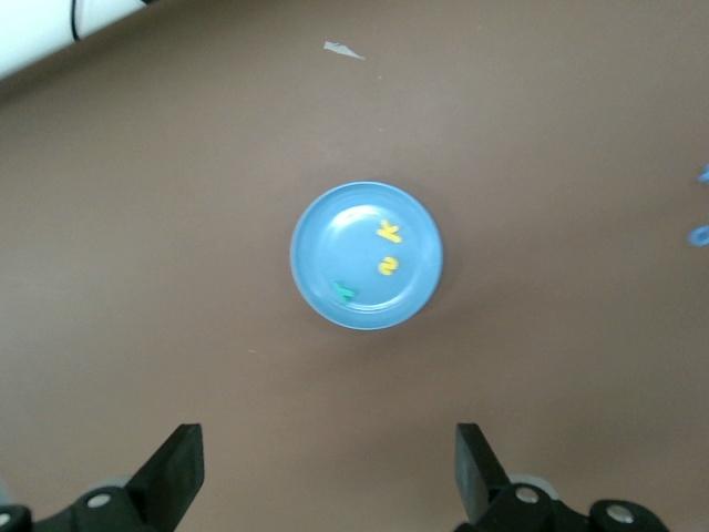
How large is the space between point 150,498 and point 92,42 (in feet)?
2.16

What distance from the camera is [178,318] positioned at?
2.060ft

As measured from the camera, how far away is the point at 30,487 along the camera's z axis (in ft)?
2.29

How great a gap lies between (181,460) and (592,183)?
57.8 centimetres

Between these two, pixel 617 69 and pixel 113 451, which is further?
pixel 113 451

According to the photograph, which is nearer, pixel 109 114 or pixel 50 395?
pixel 109 114

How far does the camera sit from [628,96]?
1.740 ft

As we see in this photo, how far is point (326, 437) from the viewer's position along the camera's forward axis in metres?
0.64

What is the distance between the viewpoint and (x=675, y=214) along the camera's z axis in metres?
0.55

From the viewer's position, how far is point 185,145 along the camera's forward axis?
1.916 ft

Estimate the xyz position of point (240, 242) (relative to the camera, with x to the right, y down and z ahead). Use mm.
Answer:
(-164, -40, 601)

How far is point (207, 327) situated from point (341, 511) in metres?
0.35

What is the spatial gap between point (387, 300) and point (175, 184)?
0.34 metres

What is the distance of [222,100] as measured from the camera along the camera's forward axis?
0.57m

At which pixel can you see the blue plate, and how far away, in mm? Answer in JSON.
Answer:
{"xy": [332, 237], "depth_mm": 585}

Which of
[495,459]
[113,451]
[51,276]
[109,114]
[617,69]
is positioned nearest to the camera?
[495,459]

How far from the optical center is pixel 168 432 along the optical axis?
26.04 inches

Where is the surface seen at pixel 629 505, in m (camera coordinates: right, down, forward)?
(0.061, 0.053, 0.096)
